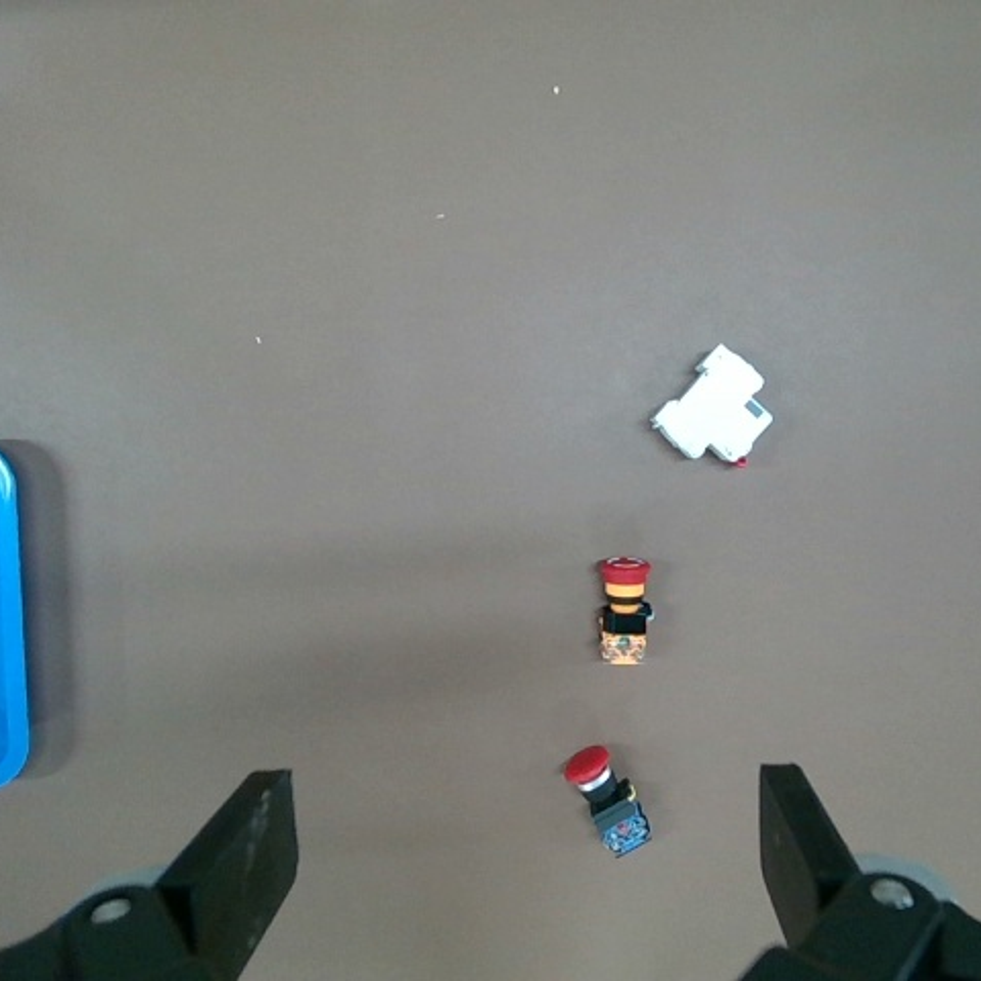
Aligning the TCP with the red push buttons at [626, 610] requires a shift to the right.
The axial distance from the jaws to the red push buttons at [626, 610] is 0.416 m.
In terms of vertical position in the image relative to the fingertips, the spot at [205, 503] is further up.
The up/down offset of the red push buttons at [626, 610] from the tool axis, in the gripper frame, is 0.075 m down.
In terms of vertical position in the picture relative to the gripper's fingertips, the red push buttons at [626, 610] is further up.
